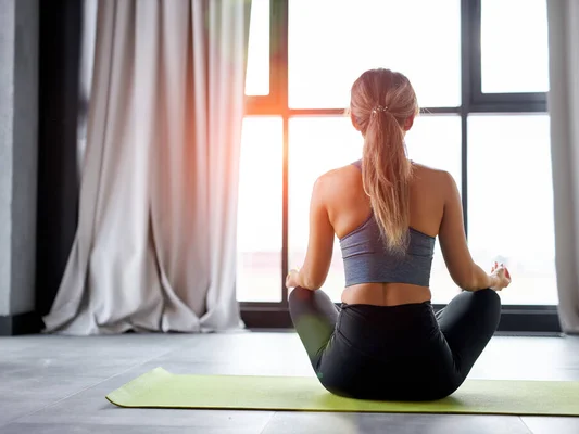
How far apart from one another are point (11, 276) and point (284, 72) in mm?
1793

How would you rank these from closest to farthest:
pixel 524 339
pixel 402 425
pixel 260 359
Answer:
pixel 402 425, pixel 260 359, pixel 524 339

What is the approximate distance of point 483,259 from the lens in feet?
13.1

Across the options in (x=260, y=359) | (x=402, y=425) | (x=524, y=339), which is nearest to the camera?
(x=402, y=425)

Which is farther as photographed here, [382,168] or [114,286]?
[114,286]

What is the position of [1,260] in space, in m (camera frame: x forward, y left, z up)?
(3.70, 1.45, -0.22)

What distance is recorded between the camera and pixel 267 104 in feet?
13.3

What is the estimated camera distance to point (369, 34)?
161 inches

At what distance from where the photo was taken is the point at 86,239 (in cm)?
388

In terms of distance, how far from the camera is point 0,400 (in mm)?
2011

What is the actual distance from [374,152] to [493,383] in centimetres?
91

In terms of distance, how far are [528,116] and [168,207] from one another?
78.6 inches

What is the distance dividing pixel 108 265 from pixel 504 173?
2.17 m

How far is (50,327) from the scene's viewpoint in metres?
3.76

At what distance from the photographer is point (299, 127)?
409cm

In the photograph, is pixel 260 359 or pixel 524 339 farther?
pixel 524 339

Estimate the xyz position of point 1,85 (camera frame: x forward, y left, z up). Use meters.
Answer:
(3.73, 1.47, 0.67)

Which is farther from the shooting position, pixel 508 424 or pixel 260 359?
pixel 260 359

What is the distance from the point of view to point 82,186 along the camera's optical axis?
392 centimetres

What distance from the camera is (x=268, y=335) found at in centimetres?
368

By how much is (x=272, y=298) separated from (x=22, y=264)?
1.33 m

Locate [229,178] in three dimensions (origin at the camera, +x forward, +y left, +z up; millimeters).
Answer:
(3868, 315, 203)

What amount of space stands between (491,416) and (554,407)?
0.21 meters
